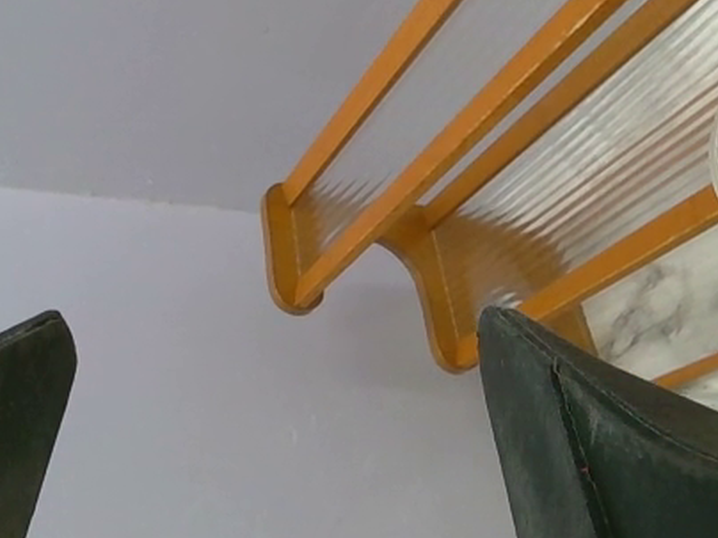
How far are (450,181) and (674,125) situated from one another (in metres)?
0.191

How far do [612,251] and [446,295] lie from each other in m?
0.167

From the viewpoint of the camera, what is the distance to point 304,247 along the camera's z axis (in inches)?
20.30

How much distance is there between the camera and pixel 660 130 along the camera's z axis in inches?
23.54

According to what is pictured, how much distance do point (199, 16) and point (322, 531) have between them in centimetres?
41.0

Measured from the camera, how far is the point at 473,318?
56.9cm

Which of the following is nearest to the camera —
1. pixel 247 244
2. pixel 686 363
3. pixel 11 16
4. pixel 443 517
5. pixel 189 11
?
pixel 11 16

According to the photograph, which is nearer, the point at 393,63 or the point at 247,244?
the point at 393,63

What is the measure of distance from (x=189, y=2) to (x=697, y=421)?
51.2cm

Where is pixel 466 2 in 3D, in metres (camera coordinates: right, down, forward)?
(0.057, -0.142, 0.370)

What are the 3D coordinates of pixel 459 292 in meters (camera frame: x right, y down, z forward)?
(0.081, 0.019, 0.581)

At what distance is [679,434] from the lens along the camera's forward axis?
8.2cm

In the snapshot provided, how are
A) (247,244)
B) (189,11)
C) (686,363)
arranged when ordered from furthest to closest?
1. (247,244)
2. (686,363)
3. (189,11)

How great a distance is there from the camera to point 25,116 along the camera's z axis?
0.550 m

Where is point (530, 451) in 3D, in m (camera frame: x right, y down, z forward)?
(0.029, 0.031, 0.120)

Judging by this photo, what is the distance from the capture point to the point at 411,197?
395 millimetres

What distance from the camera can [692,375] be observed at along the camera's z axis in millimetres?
540

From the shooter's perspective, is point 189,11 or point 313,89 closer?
point 189,11

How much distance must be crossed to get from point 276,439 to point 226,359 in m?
0.080

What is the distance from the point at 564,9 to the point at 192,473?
406 millimetres

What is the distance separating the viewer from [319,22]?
56.2 cm

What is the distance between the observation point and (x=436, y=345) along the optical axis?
0.552 metres
